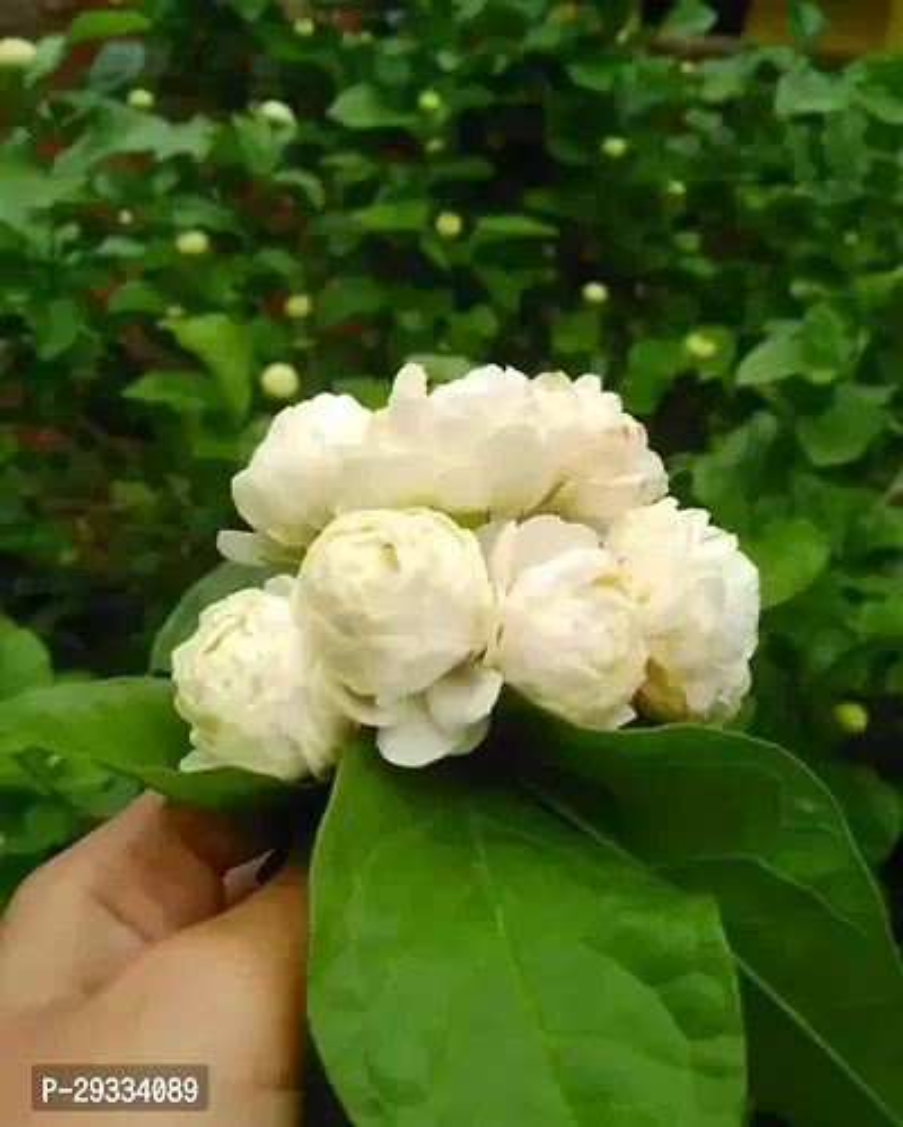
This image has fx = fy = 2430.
the flower bunch maximum length (cm):
9.0
the white jasmine flower @ column 689, row 610 camera depth (cm):
40.5
est. length of the white jasmine flower @ column 689, row 610 (cm):
3.8
depth of the flower bunch (cm):
39.3
